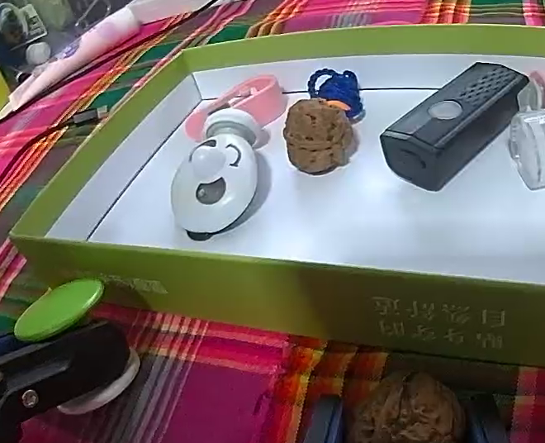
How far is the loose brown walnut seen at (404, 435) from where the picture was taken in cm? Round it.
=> 10 centimeters
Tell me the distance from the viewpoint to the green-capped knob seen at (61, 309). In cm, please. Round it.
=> 15 centimeters
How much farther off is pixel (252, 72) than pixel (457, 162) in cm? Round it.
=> 9 centimeters
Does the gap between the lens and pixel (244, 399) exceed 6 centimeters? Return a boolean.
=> True
